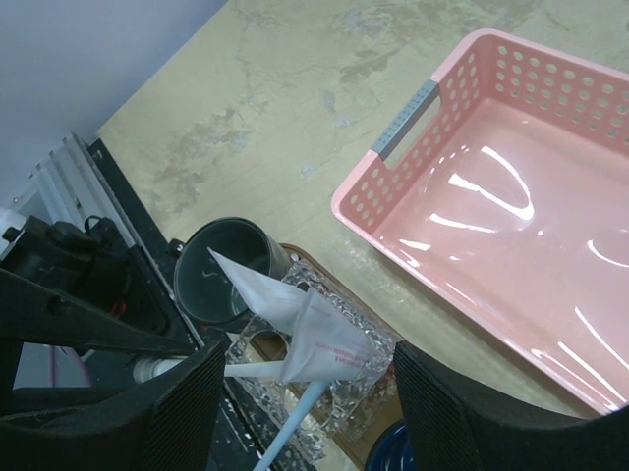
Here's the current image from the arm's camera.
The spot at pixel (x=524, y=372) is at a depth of 33 cm.
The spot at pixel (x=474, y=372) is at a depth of 35 cm.
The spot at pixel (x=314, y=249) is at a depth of 44 cm.
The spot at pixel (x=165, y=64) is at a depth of 66 cm.
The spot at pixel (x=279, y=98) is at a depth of 54 cm.
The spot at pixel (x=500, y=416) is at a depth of 7 cm.
